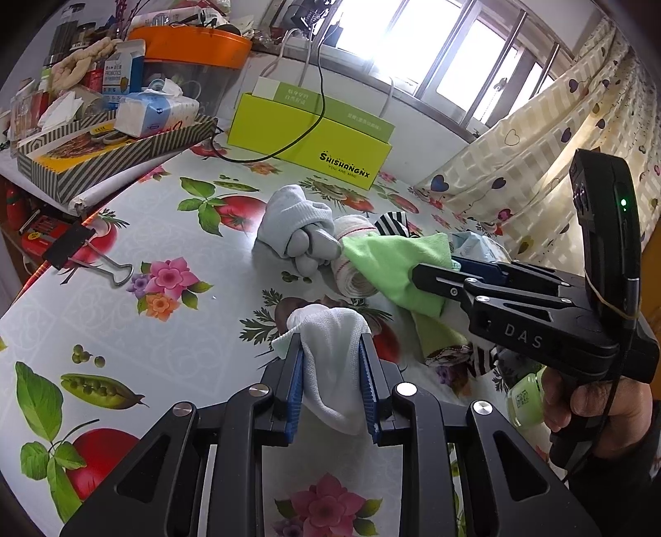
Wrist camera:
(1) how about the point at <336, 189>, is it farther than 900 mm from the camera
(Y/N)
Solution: N
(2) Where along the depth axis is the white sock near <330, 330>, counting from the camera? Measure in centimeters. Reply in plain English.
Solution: Relative to the camera, the white sock near <330, 330> sits at a depth of 11.0 cm.
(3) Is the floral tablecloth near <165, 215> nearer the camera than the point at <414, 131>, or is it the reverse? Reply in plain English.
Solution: Of the floral tablecloth near <165, 215> and the point at <414, 131>, the camera is closer to the floral tablecloth near <165, 215>.
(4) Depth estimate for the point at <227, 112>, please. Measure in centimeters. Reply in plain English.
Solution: The point at <227, 112> is at a depth of 50.9 cm.
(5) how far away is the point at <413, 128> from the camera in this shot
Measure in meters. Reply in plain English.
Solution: The camera sees the point at <413, 128> at a depth of 0.520 m.
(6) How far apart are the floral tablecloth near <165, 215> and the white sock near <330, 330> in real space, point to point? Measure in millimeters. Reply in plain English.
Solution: distance from the floral tablecloth near <165, 215> to the white sock near <330, 330> is roughly 189 mm
